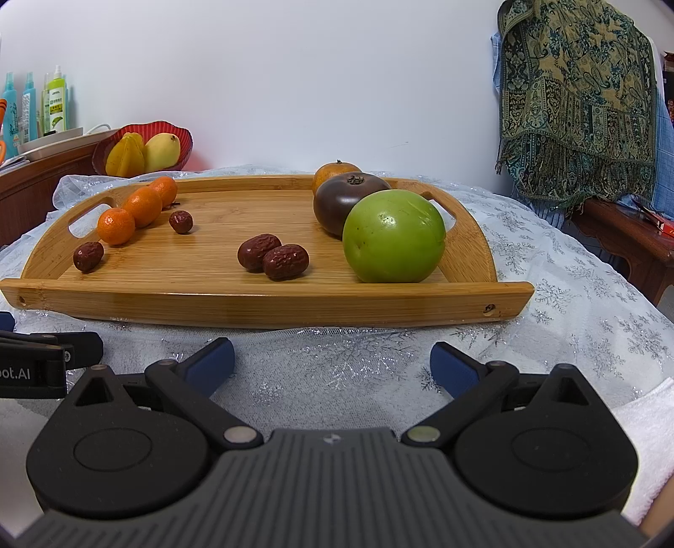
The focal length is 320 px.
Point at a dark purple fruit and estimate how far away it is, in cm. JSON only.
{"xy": [345, 198], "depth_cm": 23.1}
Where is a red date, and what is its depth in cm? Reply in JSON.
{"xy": [87, 255], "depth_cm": 18.6}
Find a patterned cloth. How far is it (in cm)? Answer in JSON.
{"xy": [577, 96], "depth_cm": 48.5}
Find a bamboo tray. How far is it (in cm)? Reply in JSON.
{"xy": [260, 302], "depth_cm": 15.2}
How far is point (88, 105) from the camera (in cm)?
56.6
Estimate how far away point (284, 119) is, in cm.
63.8
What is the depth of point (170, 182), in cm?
30.1
